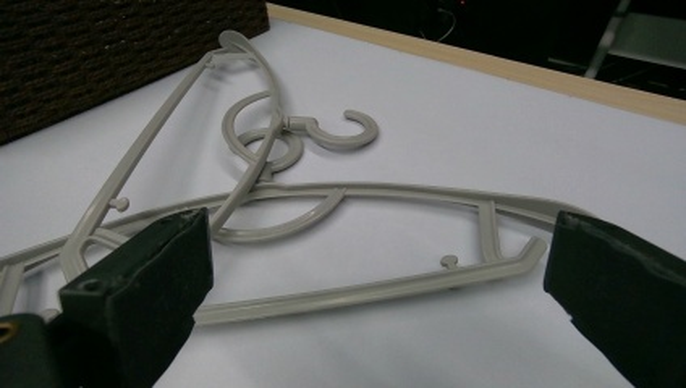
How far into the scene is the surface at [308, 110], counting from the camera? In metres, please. 0.357 meters
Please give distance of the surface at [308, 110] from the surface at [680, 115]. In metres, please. 0.370 meters
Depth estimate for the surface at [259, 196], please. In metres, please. 0.261 meters
